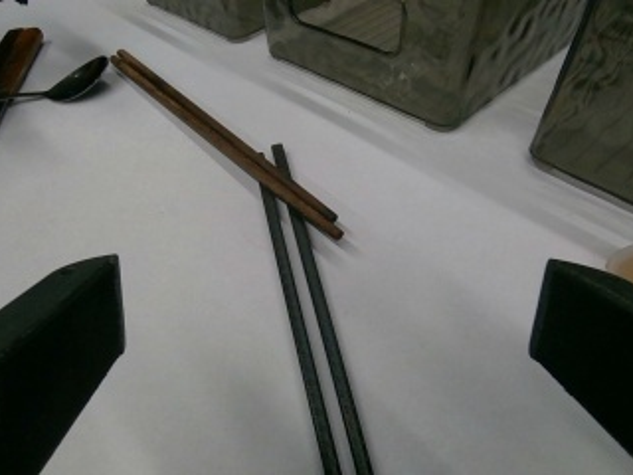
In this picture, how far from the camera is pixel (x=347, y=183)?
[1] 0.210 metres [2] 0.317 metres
[1] 0.210 metres
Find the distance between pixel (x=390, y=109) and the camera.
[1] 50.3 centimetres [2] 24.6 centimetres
[2] 24.6 centimetres
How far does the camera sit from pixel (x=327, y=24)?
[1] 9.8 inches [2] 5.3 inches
[1] 9.8 inches
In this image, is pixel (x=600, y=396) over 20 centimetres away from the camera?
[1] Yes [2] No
[2] No
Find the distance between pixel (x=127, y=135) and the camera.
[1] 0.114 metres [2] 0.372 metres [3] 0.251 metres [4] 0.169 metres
[3] 0.251 metres
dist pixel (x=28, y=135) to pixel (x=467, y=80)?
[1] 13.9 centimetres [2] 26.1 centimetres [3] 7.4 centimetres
[2] 26.1 centimetres
